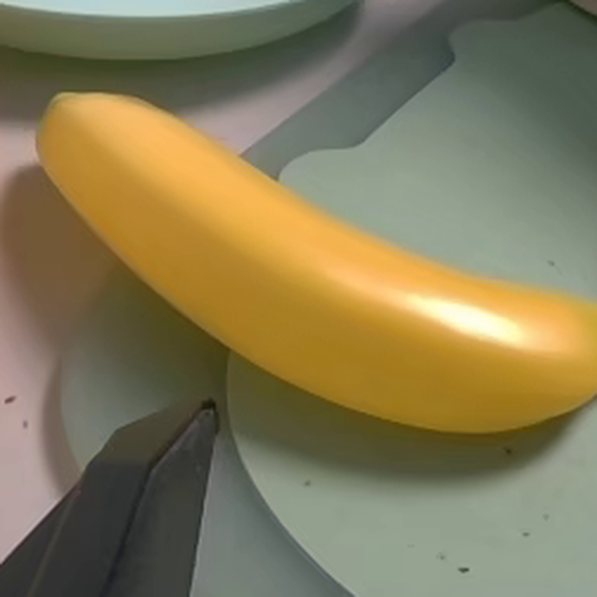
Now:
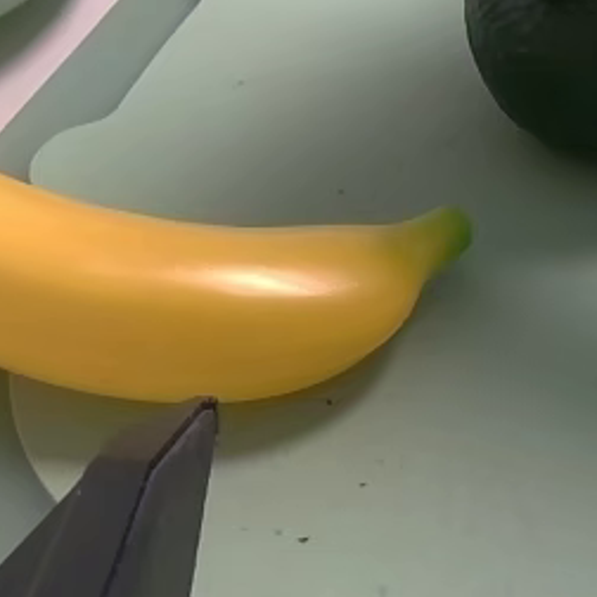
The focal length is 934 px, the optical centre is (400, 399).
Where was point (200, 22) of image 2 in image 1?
[450, 81]
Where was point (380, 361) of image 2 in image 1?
[562, 425]
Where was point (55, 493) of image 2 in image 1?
[251, 476]
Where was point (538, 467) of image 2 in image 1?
out of view
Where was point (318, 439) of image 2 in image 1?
[493, 482]
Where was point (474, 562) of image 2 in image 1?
out of view
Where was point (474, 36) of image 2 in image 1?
out of view
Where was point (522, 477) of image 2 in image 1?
out of view
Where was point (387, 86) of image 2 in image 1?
out of view
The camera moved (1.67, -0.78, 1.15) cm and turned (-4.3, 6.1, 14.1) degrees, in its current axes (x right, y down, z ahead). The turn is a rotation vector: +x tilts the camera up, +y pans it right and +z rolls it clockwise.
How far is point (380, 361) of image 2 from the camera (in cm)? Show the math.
In image 1: (562, 425)
Lens distortion: small
Without the rotation = (562, 425) rotated by (4.3, -6.1, -14.1) degrees = (455, 328)
Shift in x = 455 − 380 = 75 px
Pixels from centre = 455 − 400 = 55 px
Depth = (focal length × move right − pixels from centre × move ahead) / shift = (934 × 1.67 − 55 × 1.15) / 75 = (1559.78 − 63.25) / 75 = 1496.53 / 75 = 20.0 cm
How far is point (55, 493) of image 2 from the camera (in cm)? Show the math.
In image 1: (251, 476)
Lens distortion: small
Without the rotation = (251, 476) rotated by (4.3, -6.1, -14.1) degrees = (164, 454)
Shift in x = 164 − 55 = 109 px
Pixels from centre = 164 − 400 = -236 px
Depth = (focal length × move right − pixels from centre × move ahead) / shift = (934 × 1.67 − (-236) × 1.15) / 109 = (1559.78 − (-271.4)) / 109 = 1831.18 / 109 = 16.8 cm
